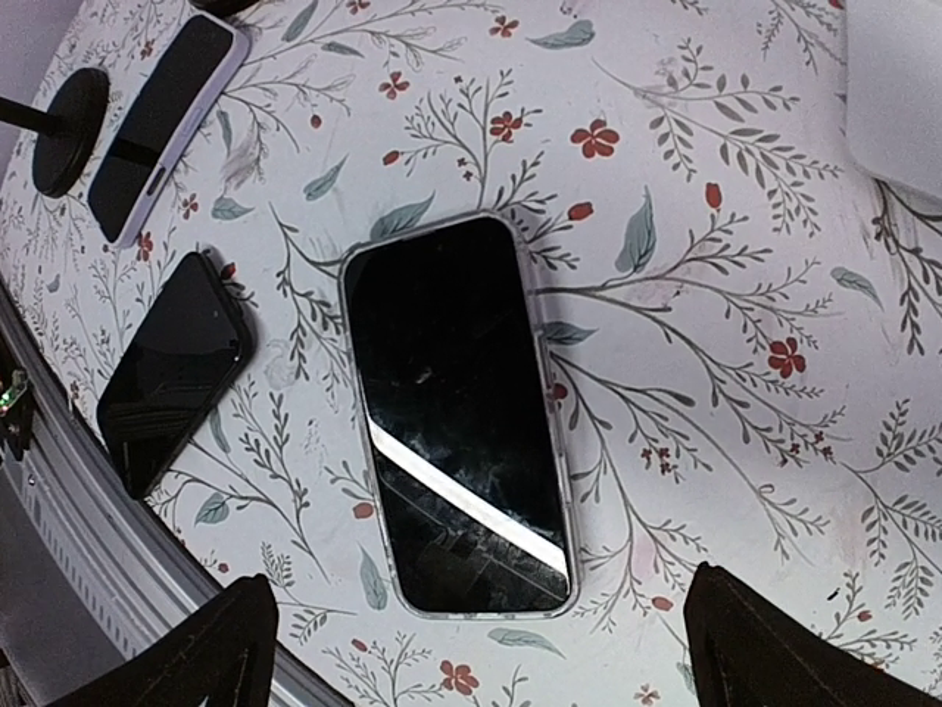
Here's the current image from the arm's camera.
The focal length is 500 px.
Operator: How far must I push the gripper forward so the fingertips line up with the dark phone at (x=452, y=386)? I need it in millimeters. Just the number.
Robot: 93
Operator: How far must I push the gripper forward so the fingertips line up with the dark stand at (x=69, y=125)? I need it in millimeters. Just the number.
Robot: 264
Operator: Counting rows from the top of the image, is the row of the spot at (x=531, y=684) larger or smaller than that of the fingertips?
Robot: larger
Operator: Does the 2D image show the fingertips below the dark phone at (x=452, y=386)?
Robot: yes
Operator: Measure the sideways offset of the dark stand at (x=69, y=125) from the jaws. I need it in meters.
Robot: 0.315 left
